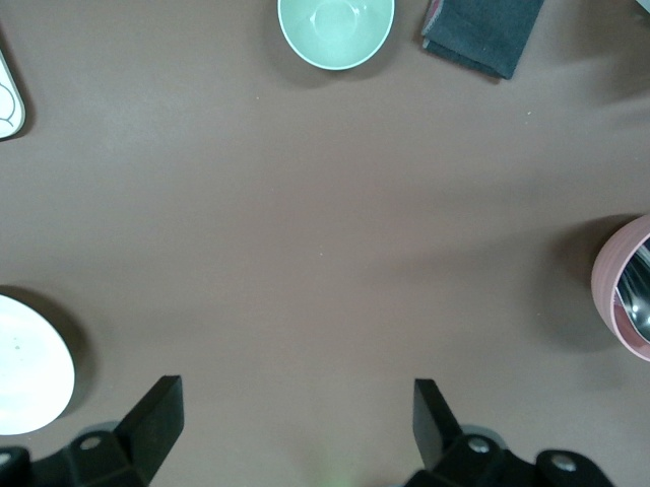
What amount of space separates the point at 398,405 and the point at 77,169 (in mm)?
551

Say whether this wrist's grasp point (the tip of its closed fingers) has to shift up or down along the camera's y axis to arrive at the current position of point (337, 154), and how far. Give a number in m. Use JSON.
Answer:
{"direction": "up", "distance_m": 0.173}

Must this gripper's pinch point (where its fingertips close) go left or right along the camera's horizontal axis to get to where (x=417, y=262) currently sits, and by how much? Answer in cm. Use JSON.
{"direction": "right", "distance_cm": 13.2}

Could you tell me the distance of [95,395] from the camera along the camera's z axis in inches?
23.02

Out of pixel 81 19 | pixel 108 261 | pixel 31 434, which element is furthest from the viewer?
pixel 31 434

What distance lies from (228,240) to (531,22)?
0.445 meters

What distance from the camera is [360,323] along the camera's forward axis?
1.817ft

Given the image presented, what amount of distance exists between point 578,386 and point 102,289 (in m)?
0.704

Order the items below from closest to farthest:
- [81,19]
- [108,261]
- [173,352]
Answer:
[81,19]
[108,261]
[173,352]

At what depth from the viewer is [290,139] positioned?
0.488 meters

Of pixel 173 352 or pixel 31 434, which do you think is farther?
pixel 31 434

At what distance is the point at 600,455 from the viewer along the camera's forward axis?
2.012 feet

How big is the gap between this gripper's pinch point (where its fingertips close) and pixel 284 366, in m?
0.428

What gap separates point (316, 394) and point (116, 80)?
0.497 meters

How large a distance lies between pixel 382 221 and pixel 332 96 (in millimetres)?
168

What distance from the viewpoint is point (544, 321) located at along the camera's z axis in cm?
55.3

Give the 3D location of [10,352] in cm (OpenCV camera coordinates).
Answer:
(-45.2, 15.4, 55.6)

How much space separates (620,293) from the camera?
1.626ft

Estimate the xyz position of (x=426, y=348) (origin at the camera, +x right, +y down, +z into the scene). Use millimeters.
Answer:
(141, 149, 564)

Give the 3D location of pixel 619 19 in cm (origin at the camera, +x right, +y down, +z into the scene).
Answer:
(33.9, -26.2, 45.4)

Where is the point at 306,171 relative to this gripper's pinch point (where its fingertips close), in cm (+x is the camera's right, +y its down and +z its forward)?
(-1.6, -15.3, 33.5)

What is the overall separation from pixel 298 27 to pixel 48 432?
68.6 centimetres

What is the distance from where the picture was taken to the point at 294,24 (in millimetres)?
433

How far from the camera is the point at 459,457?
100 mm

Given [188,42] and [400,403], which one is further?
[400,403]

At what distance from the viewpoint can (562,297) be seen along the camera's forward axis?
544 millimetres

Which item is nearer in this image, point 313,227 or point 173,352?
point 313,227
